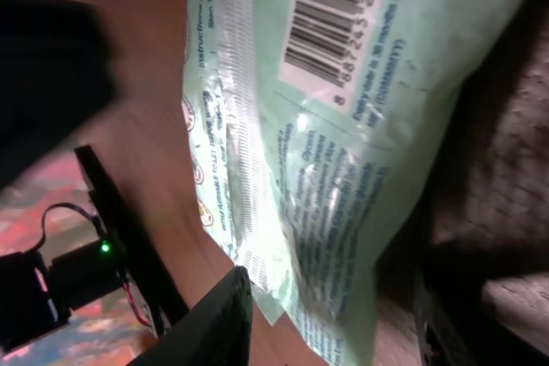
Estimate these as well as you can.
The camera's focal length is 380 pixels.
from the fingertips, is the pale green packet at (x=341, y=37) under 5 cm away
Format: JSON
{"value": false}
